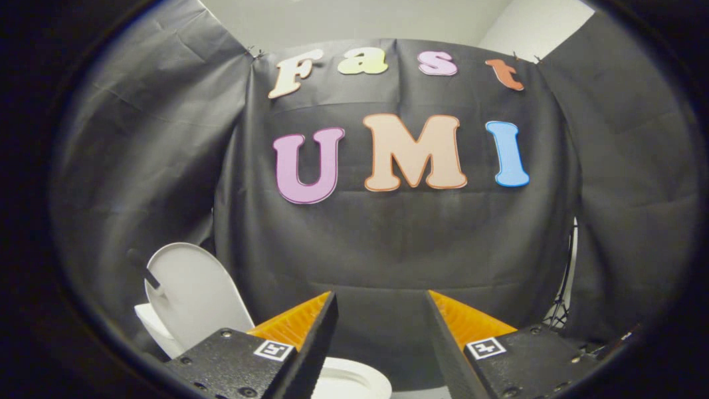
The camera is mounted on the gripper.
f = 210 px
Report the point-to-point distance between the surface at (x=340, y=54) and the surface at (x=527, y=118). Measure in cm. -> 91.6 cm
Report the point-to-point distance between the surface at (x=418, y=305) and the surface at (x=387, y=145). Measure in cm. -> 59.0 cm
Report the point-to-point distance between the surface at (x=280, y=124) and the surface at (x=438, y=66). Measure in cm. -> 72.1 cm
is the surface at (x=418, y=305) behind the surface at (x=387, y=145) depth-wise
(Y/N) -> N
Tell which is farther away: the surface at (x=340, y=54) or the surface at (x=438, y=66). -> the surface at (x=340, y=54)
Quick one: the surface at (x=280, y=124) nearer the lens than the surface at (x=507, y=291)? (Y/N) -> N
